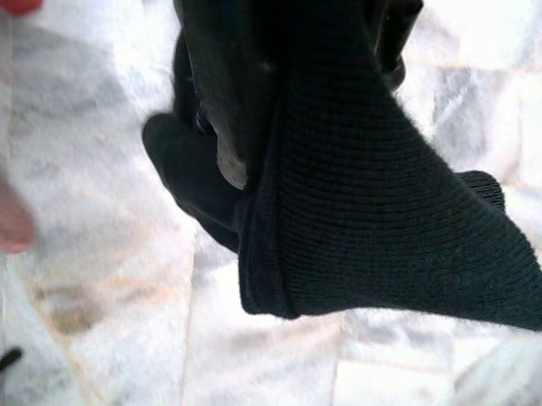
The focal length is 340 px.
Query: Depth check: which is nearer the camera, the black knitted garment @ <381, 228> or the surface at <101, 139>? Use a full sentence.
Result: Comparing how far the black knitted garment @ <381, 228> and the surface at <101, 139> are from the camera, the nearer is the black knitted garment @ <381, 228>.
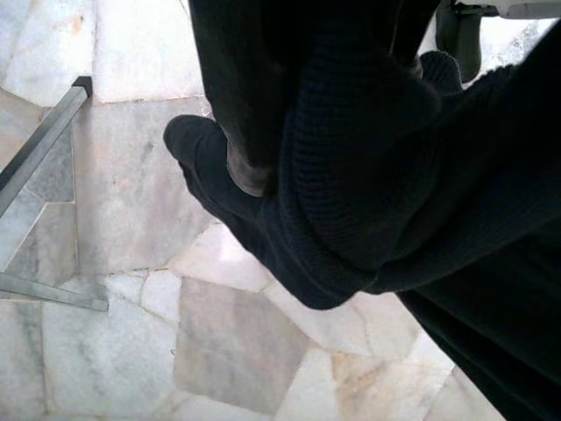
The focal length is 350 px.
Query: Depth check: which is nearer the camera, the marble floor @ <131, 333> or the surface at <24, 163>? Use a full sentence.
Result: Comparing how far the marble floor @ <131, 333> and the surface at <24, 163> are from the camera, the nearer is the surface at <24, 163>.
